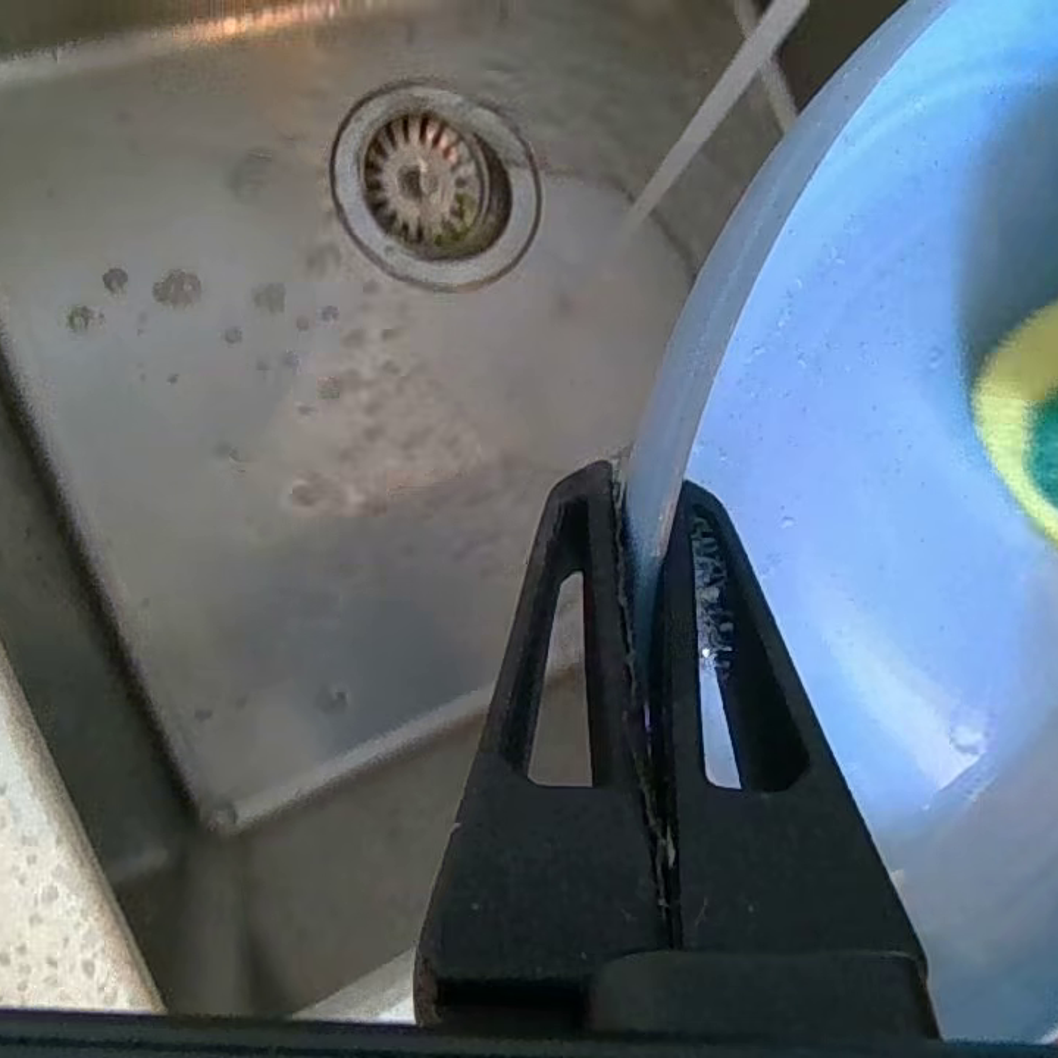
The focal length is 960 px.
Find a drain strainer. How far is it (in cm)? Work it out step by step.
Position in the image: (432, 163)
Edge pixels: (336, 141), (532, 235)
Size in pixels = √((532 − 336)² + (235 − 141)²) = 217 px
Physical size ≈ 11.7 cm
Distance = focal length × physical size / size in pixels = 960 × 11.7 / 217 = 51.8 cm
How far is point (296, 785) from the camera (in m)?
0.466
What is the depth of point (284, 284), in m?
0.489
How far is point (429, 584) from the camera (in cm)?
50.2
